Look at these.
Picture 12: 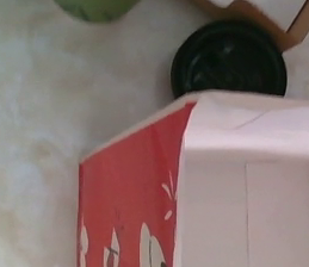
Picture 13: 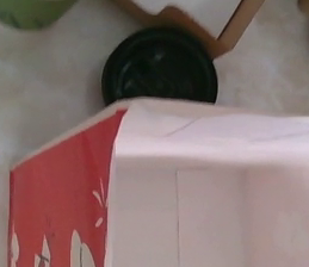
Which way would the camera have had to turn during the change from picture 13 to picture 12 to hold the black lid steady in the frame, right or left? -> right
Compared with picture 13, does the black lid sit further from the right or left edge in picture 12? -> left
